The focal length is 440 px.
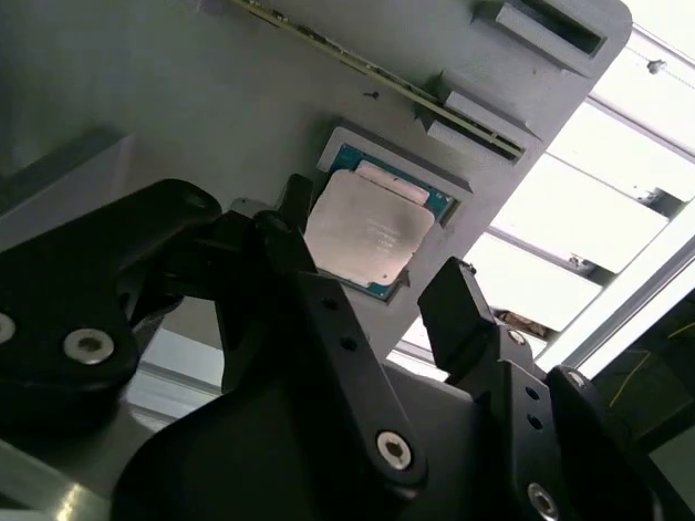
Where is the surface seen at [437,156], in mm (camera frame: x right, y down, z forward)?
(34, -39, 166)

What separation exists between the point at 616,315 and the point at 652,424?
5.384ft

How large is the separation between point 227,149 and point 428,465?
136 mm

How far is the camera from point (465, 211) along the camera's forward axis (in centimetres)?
17.7

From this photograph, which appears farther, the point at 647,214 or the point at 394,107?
the point at 647,214

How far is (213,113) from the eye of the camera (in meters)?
0.161

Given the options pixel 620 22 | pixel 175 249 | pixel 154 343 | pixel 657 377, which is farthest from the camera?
pixel 657 377

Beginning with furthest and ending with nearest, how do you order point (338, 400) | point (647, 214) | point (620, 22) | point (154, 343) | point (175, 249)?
point (154, 343)
point (647, 214)
point (620, 22)
point (175, 249)
point (338, 400)

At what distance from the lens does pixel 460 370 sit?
0.403 feet

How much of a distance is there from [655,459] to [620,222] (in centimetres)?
176.2

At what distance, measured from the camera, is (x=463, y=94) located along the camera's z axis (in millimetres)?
134

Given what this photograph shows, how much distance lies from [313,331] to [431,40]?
114 mm

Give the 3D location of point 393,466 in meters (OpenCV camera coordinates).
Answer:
(0.006, 0.029, 0.061)

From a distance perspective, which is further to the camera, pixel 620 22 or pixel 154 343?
pixel 154 343

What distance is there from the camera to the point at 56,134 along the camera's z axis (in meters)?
0.168

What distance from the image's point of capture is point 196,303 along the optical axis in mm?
209

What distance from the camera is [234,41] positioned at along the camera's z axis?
14.8cm

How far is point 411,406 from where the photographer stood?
8.3 centimetres

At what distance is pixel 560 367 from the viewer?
0.117 m

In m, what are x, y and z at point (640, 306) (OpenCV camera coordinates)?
(0.140, 0.022, 0.208)

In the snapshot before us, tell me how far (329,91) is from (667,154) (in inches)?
5.33

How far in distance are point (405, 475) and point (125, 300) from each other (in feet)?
0.183

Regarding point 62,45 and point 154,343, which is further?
point 154,343
